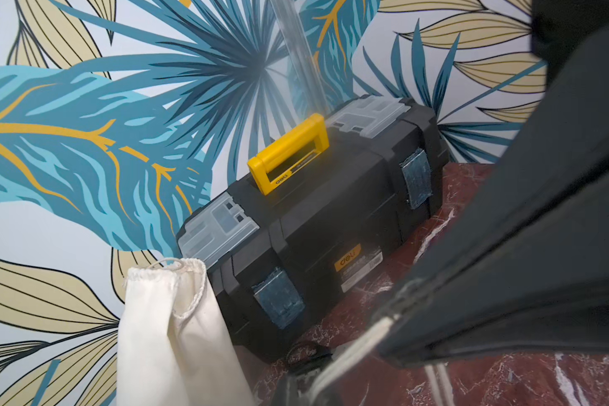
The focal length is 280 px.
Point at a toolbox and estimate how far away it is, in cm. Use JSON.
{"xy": [299, 229], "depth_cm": 34.8}
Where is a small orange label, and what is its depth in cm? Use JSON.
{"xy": [355, 250], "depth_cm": 41.6}
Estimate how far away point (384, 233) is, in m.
0.437
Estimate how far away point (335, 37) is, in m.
0.601
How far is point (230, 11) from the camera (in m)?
0.535
